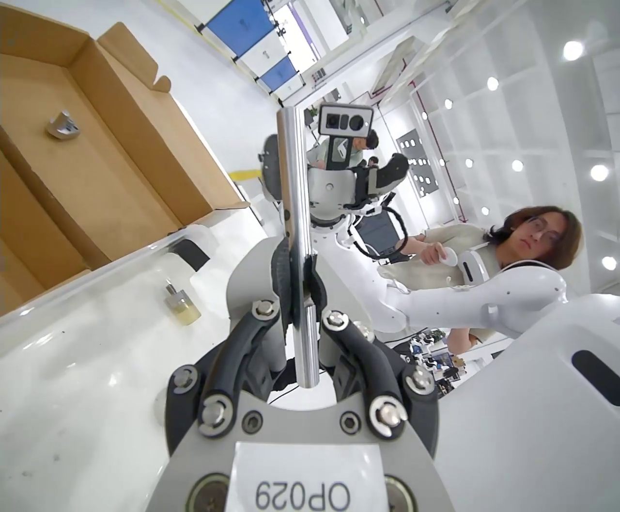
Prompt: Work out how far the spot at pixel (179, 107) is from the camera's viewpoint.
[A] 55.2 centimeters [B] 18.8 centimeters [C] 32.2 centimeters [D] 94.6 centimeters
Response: [A] 55.2 centimeters

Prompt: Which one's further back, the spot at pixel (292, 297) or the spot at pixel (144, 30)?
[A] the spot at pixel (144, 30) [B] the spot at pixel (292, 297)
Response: [A] the spot at pixel (144, 30)

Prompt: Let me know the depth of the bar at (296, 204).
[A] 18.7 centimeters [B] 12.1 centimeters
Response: [B] 12.1 centimeters

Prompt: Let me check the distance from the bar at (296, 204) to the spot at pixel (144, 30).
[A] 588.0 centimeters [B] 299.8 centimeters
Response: [B] 299.8 centimeters

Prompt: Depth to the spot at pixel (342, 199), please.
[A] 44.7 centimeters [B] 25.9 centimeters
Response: [B] 25.9 centimeters

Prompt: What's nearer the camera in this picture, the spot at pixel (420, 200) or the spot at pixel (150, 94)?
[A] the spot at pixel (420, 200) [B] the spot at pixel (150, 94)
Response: [B] the spot at pixel (150, 94)

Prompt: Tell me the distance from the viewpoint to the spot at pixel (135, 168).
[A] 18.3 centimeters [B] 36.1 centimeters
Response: [B] 36.1 centimeters

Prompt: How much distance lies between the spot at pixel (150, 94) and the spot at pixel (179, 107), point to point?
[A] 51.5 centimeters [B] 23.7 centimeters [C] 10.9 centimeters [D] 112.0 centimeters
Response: [C] 10.9 centimeters

